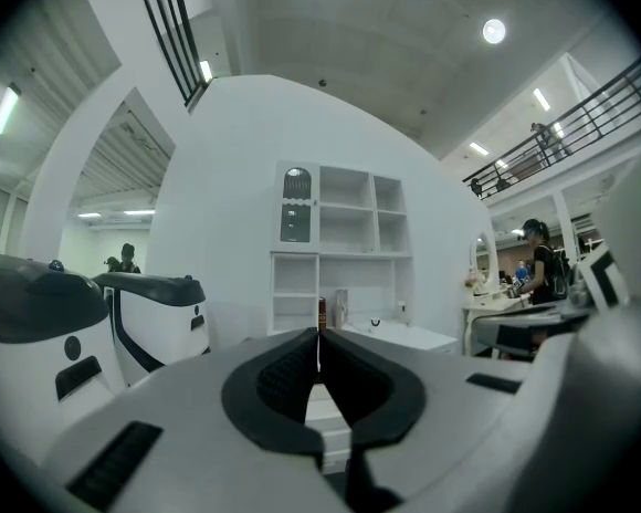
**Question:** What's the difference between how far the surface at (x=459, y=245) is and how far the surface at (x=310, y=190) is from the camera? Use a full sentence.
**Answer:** The surface at (x=459, y=245) sits deeper in the scene than the surface at (x=310, y=190), by 47 cm.

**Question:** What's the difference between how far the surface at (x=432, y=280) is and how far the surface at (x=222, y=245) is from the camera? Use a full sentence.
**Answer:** The surface at (x=432, y=280) sits deeper in the scene than the surface at (x=222, y=245), by 23 cm.

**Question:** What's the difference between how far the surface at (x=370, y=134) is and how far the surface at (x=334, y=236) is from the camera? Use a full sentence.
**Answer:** The surface at (x=370, y=134) sits deeper in the scene than the surface at (x=334, y=236), by 23 cm.

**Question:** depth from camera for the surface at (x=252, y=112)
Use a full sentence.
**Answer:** In this image, the depth of the surface at (x=252, y=112) is roughly 136 cm.

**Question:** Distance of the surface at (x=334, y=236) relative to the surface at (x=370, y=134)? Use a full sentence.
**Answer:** Measured in 3D, the distance from the surface at (x=370, y=134) to the surface at (x=334, y=236) is 128 cm.

